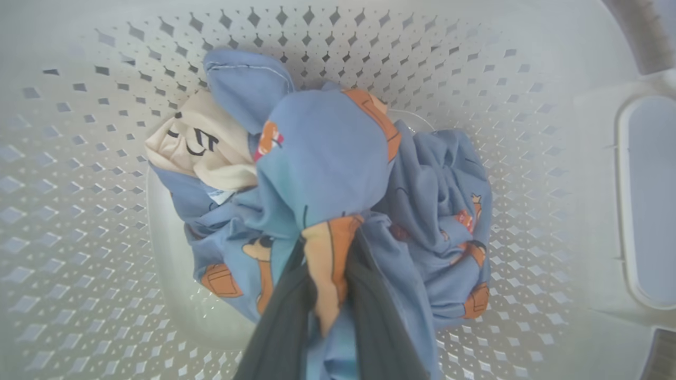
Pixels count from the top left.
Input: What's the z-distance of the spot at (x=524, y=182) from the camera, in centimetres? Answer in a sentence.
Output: The distance from the camera to the spot at (x=524, y=182) is 16 cm.
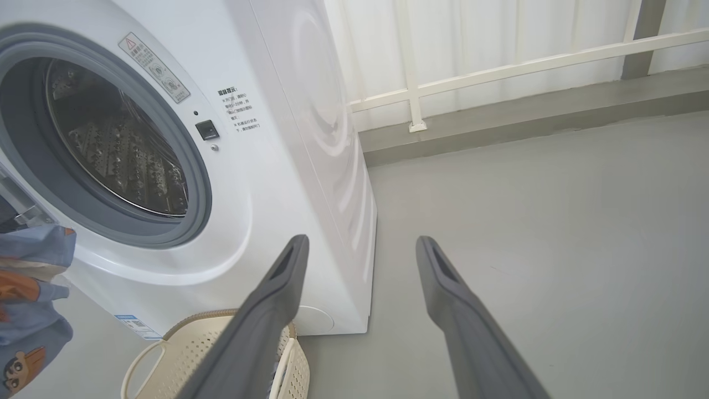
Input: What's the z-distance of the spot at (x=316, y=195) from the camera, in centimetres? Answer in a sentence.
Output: The distance from the camera to the spot at (x=316, y=195) is 38 cm.
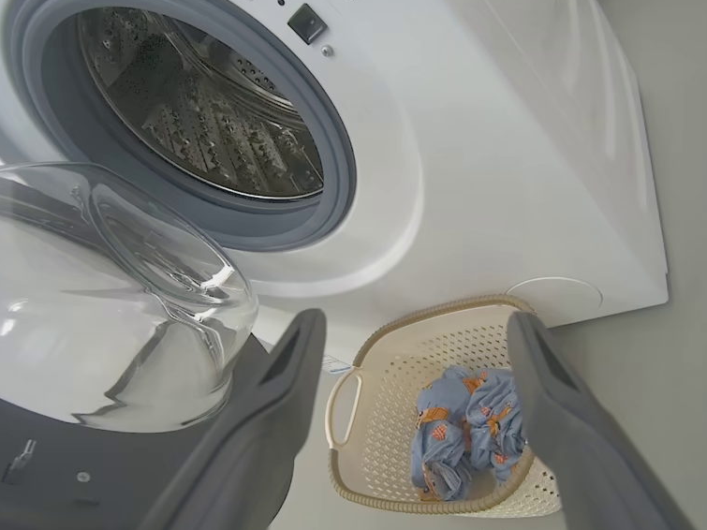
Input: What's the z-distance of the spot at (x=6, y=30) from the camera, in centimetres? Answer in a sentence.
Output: The distance from the camera to the spot at (x=6, y=30) is 42 cm.
